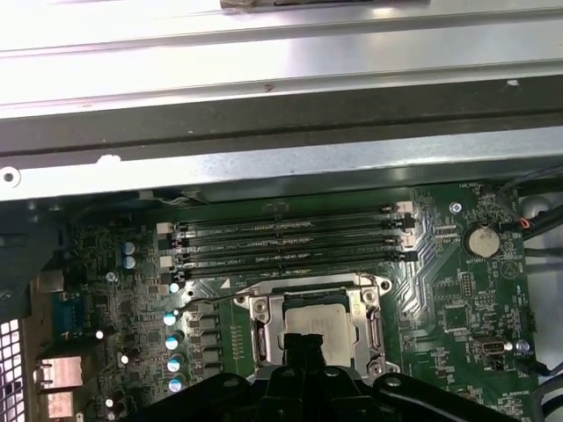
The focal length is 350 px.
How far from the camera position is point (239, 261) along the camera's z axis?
0.226 metres

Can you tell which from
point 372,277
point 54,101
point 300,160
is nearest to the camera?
point 300,160

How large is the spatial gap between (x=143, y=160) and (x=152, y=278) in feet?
0.536

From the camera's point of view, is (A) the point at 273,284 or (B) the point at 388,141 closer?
(B) the point at 388,141

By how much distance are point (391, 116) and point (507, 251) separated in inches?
7.93

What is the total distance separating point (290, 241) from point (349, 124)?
0.151 metres

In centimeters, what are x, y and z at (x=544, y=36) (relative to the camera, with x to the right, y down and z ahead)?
(19.7, -13.2, 25.6)

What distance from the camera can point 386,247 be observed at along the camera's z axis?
225 millimetres

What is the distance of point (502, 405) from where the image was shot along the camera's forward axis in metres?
0.226

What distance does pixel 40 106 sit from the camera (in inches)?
9.90

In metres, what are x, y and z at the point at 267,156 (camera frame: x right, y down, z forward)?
(-0.003, -0.013, 0.080)

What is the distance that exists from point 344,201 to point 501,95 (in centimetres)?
14.9

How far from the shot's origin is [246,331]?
225 millimetres

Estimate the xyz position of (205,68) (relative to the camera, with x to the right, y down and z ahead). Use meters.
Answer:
(-0.054, -0.108, 0.256)

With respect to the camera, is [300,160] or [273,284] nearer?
[300,160]

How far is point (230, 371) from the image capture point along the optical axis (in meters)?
0.223

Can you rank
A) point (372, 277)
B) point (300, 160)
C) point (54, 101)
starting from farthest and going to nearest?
1. point (54, 101)
2. point (372, 277)
3. point (300, 160)

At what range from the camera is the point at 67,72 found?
25.3cm

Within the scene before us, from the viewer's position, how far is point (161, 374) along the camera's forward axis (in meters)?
0.223

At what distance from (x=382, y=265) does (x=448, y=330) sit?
0.061 meters

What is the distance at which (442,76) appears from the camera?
0.848 ft

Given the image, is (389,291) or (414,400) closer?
(414,400)

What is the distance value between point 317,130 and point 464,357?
0.216m
